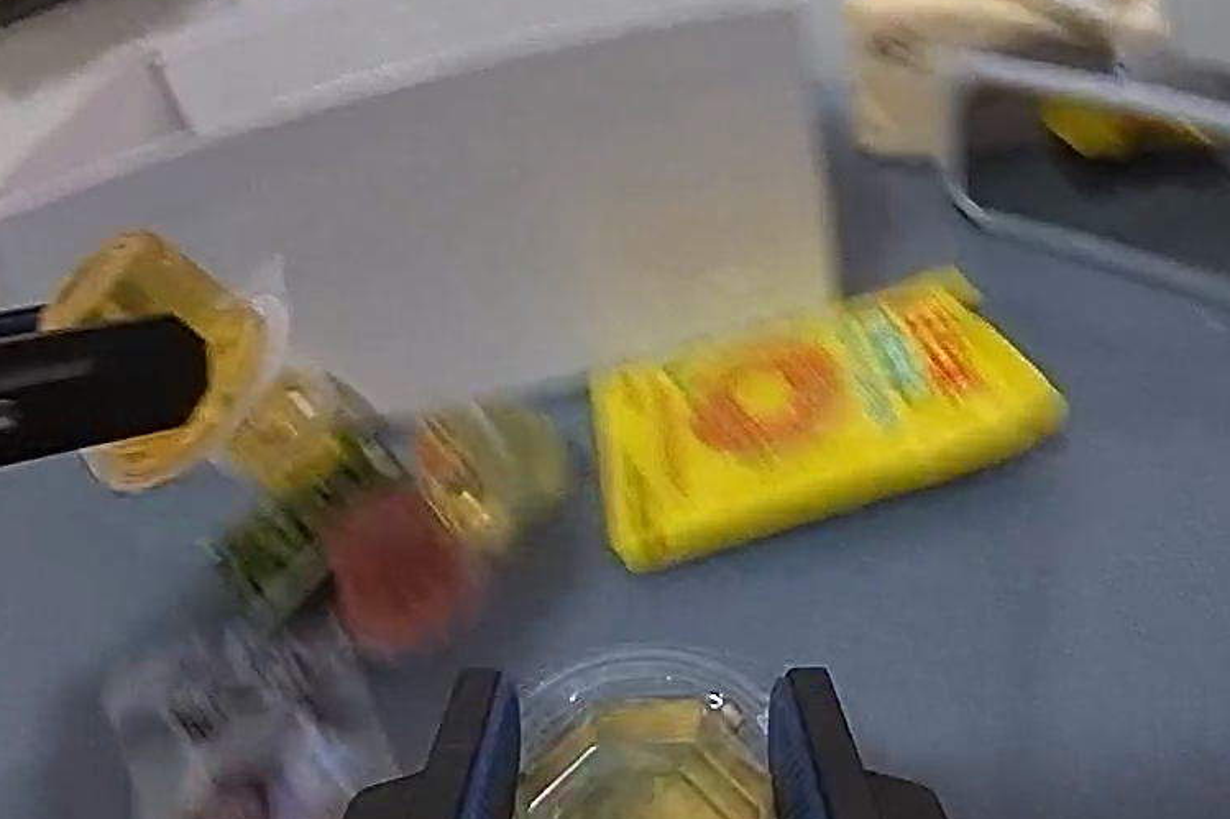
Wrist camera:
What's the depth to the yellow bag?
approx. 28 cm
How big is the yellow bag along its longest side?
approx. 12 cm
